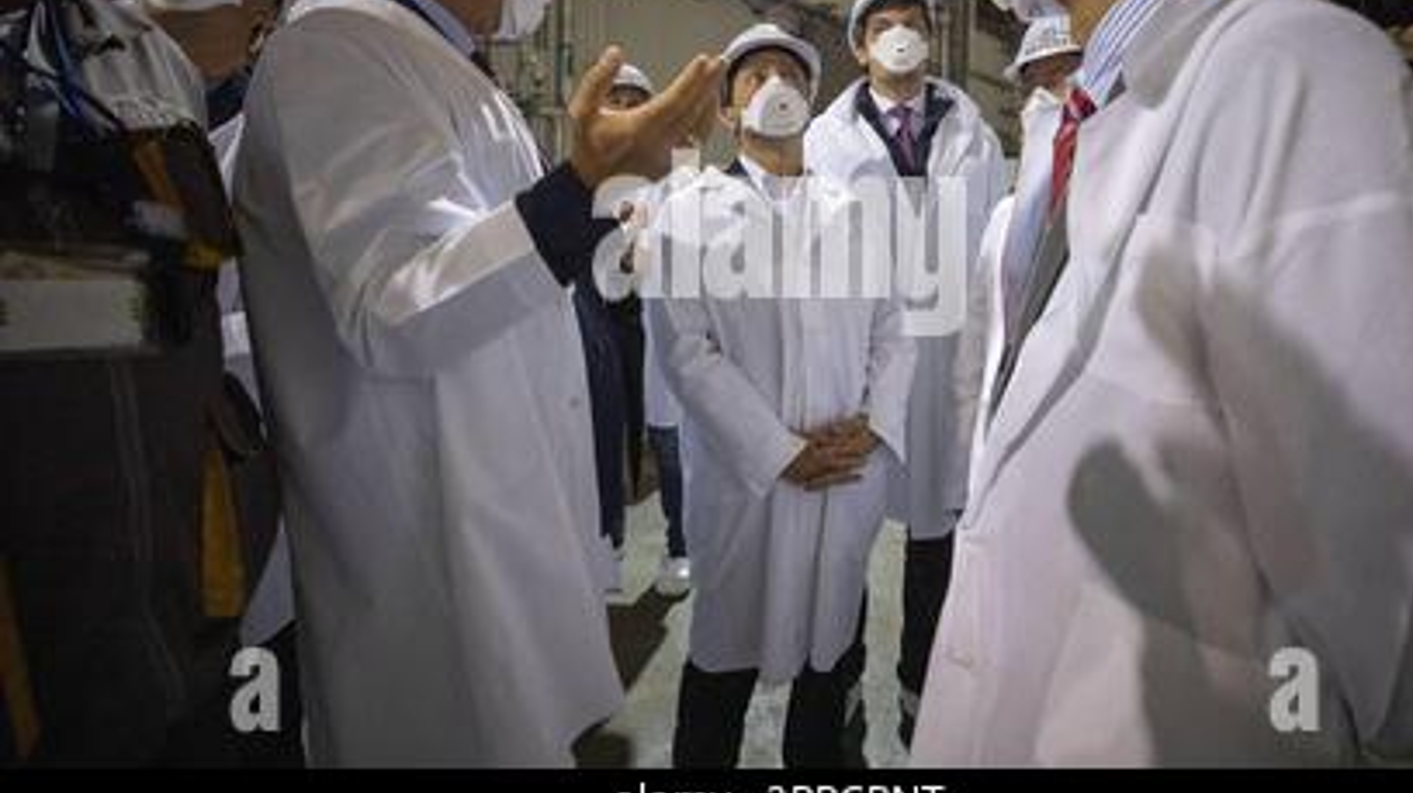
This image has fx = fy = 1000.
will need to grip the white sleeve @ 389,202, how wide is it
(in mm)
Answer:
About 204mm.
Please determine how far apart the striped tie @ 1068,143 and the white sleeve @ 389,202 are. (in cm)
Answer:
About 75.7cm.
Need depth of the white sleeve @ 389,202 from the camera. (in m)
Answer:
About 1.100m.
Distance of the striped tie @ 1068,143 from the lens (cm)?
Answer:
About 111.7cm.
